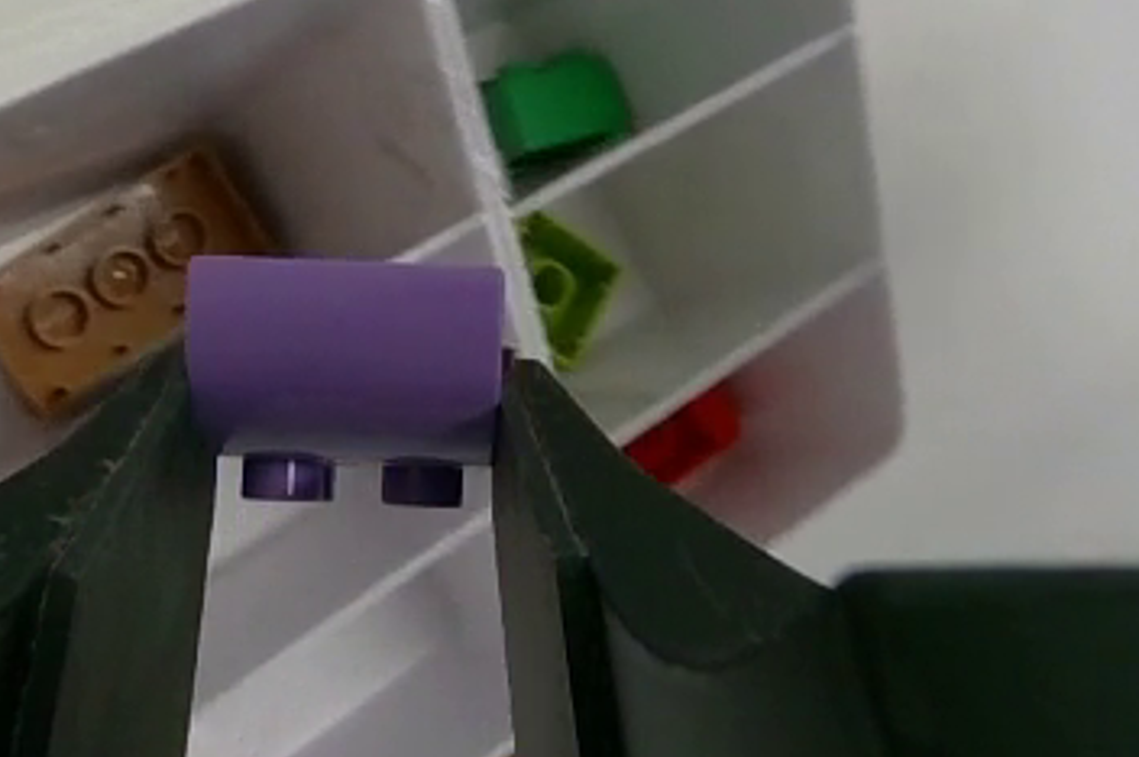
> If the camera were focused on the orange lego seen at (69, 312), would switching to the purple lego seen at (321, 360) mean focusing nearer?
yes
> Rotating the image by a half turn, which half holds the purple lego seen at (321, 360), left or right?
right
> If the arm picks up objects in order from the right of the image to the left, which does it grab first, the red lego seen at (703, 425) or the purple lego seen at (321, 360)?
the red lego
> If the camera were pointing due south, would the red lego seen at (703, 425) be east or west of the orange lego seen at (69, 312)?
west
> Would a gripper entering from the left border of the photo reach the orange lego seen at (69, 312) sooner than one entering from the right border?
yes
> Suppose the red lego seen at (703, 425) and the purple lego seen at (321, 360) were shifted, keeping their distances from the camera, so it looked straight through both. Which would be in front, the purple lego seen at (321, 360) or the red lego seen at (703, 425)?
the purple lego
